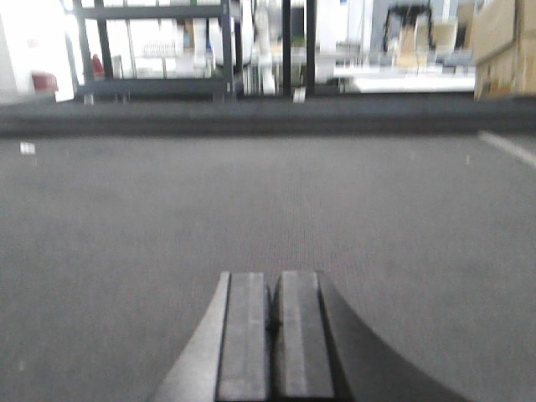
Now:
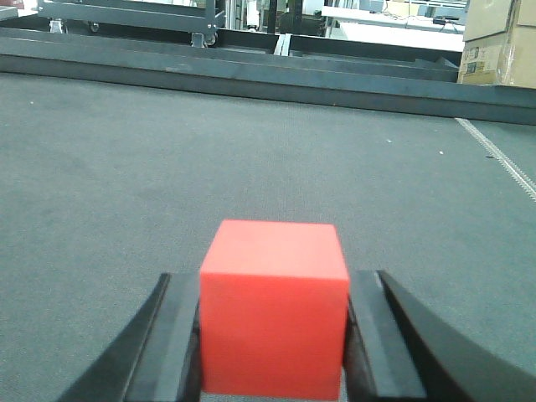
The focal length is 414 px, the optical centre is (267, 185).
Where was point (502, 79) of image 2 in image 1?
[518, 91]
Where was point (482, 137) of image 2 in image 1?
[509, 144]
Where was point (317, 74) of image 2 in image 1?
[333, 106]
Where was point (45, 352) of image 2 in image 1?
[78, 339]
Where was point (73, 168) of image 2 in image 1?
[105, 198]
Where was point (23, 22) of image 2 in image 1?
[59, 103]
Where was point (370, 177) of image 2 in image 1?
[397, 183]
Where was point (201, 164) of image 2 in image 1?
[227, 186]
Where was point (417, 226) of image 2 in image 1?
[452, 218]
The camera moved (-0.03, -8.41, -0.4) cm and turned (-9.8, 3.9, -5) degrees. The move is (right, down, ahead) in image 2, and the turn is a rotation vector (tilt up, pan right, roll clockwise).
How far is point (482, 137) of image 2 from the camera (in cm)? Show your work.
In image 1: (509, 144)
Lens distortion: small
Corrected for the turn = (509, 144) rotated by (9.8, -3.9, 5) degrees = (484, 94)
Disparity in y = 94 - 137 = -43 px
Pixels from centre = 94 - 185 = -91 px
Depth = (focal length * move down - pixels from centre * move ahead) / disparity = (414 * (-8.41) - (-91) * (-0.4)) / (-43) = (-3481.74 - 36.4) / (-43) = -3518.14 / (-43) = 81.8 cm
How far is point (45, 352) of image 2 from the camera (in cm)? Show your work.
In image 1: (78, 339)
Lens distortion: small
Corrected for the turn = (78, 339) rotated by (9.8, -3.9, 5) degrees = (42, 249)
Disparity in y = 249 - 352 = -103 px
Pixels from centre = 249 - 185 = 64 px
Depth = (focal length * move down - pixels from centre * move ahead) / disparity = (414 * (-8.41) - 64 * (-0.4)) / (-103) = (-3481.74 - (-25.6)) / (-103) = -3456.14 / (-103) = 33.6 cm
